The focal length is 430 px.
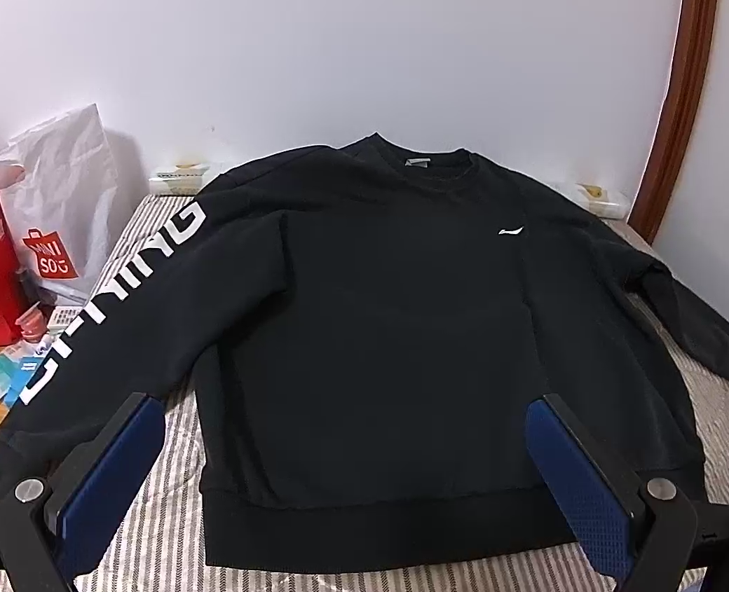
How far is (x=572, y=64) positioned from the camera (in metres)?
0.631

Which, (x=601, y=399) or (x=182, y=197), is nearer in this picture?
(x=601, y=399)

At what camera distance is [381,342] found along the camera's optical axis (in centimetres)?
43.6

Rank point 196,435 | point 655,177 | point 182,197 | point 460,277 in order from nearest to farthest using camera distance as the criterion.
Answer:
point 196,435, point 460,277, point 182,197, point 655,177

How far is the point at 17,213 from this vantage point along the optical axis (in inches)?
19.98

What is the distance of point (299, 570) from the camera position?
0.248m

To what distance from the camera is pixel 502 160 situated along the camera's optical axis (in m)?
0.733

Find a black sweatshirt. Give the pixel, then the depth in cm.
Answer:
(389, 320), 46.1 cm

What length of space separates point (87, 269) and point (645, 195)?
43.46 inches

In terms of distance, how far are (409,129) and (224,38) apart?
1.094 feet

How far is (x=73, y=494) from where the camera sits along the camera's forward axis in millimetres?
63

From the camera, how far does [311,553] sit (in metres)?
0.261

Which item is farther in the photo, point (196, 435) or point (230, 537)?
point (196, 435)

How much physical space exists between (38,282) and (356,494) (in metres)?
0.652

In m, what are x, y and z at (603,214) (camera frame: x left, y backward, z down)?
(-0.478, -0.760, -0.155)

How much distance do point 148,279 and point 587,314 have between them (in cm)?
53.1

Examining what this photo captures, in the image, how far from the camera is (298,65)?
59.3 centimetres

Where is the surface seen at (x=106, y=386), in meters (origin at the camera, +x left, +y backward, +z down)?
(0.238, -0.347, 0.087)

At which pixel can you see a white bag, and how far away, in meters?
(66, 215), 0.546 meters
